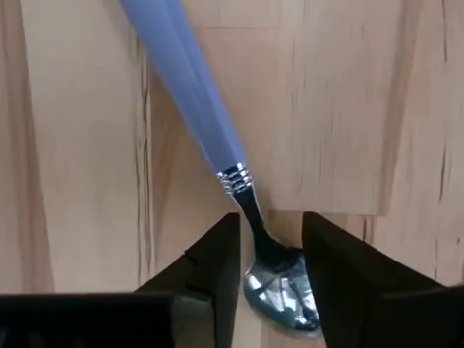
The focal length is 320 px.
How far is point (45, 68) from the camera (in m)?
0.107
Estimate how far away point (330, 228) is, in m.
0.089
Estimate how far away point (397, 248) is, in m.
0.117
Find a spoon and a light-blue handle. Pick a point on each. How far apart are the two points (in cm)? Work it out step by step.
Spoon: pixel (277, 287), depth ≈ 11.5 cm
Light-blue handle: pixel (154, 12), depth ≈ 9.6 cm
Gap across the image ≈ 9.8 cm
Depth gap = 11.5 − 9.6 = 1.9 cm
Distance = √(gap across the image² + depth gap²) = √(9.8² + 1.9²) = 10.0 cm
